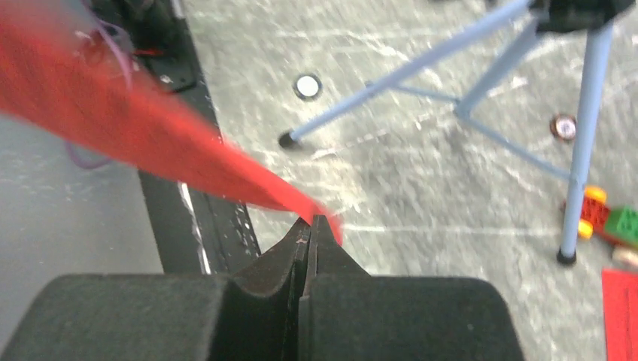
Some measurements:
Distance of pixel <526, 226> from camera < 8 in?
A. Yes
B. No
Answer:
B. No
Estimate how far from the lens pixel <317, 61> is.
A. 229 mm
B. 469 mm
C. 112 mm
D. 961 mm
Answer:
B. 469 mm
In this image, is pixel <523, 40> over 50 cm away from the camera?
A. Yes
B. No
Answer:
B. No
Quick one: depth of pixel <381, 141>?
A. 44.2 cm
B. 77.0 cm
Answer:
A. 44.2 cm
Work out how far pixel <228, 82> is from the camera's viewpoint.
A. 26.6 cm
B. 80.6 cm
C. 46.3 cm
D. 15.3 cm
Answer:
C. 46.3 cm
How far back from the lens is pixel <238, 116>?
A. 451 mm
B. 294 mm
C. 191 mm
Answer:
A. 451 mm
